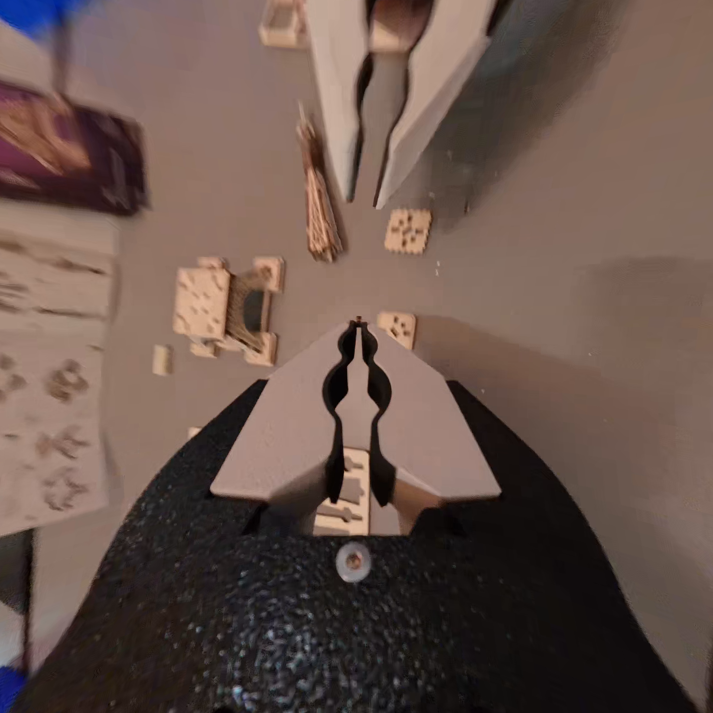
The distance from the camera to the surface at (57, 98) comes out to 25.6 cm.
The surface at (260, 396) appears at a camera distance of 9.0 cm.
Judging by eye, the surface at (654, 476) is 15.6 cm from the camera.
Out of the surface at (433, 35) and the surface at (49, 192), the one further from the camera is the surface at (49, 192).
